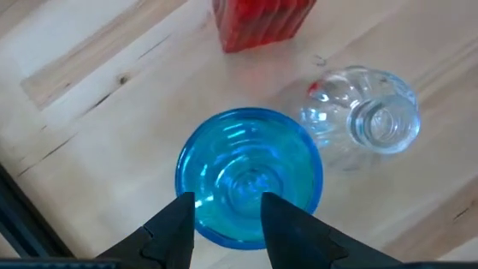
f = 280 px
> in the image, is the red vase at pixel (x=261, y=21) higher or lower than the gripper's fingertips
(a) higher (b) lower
a
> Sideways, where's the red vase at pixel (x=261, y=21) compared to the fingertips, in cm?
1.9 cm to the right
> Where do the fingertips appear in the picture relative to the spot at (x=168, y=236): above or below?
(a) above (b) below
a
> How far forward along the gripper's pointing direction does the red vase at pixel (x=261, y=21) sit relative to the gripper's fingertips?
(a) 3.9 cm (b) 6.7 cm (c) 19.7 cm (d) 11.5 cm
b
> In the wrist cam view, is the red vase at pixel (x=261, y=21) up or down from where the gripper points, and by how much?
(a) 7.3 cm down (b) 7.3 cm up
b
